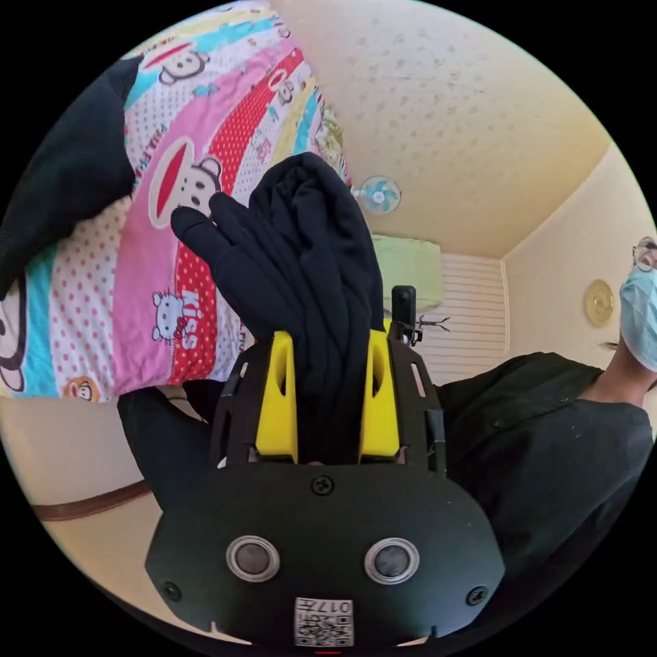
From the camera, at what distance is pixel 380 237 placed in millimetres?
2212

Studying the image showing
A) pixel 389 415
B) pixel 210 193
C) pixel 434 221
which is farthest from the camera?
pixel 434 221

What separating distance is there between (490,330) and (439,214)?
170.3 centimetres

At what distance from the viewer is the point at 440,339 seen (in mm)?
2389

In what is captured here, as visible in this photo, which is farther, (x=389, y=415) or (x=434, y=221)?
(x=434, y=221)

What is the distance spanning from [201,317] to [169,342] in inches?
3.12

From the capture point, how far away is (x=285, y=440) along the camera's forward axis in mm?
63

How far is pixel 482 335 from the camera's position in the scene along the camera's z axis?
7.184 ft

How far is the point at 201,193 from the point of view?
0.254 m

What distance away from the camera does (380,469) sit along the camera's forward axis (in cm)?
4.9

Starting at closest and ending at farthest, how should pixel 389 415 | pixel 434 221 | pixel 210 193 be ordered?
1. pixel 389 415
2. pixel 210 193
3. pixel 434 221

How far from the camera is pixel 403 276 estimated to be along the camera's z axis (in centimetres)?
226.4

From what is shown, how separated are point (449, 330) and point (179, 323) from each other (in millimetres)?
2779

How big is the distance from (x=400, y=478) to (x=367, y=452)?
0.65 inches

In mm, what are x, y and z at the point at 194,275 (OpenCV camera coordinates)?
(-248, -108, 282)

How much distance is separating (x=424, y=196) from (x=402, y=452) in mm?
2113

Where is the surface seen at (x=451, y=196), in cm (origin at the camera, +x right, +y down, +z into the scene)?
(111.7, -130.7, 132.1)

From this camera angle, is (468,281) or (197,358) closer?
(197,358)

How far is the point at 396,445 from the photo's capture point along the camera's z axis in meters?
0.061

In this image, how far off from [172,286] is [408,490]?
1.210 ft

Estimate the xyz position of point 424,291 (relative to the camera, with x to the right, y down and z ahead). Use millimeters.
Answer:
(1176, -562, 2264)

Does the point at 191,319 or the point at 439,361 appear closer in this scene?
the point at 191,319

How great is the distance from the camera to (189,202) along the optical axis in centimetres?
23.9
